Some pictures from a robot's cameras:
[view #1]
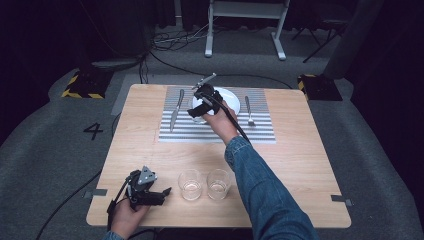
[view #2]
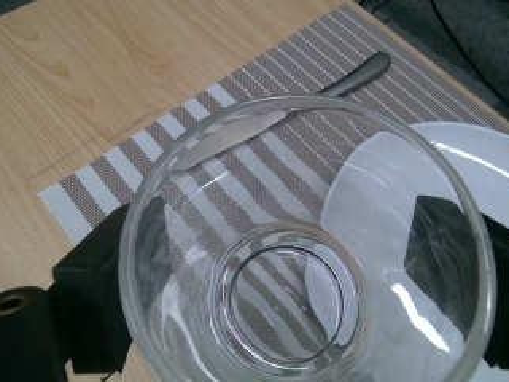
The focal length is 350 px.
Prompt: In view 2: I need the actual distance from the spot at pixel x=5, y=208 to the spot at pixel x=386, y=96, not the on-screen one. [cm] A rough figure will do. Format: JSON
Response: {"estimate_cm": 29}

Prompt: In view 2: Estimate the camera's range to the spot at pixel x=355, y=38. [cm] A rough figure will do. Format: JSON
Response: {"estimate_cm": 30}

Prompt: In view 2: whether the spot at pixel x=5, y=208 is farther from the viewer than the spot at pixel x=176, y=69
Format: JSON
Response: {"estimate": false}

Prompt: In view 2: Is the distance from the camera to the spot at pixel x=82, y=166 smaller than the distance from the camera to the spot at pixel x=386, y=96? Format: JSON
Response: {"estimate": true}

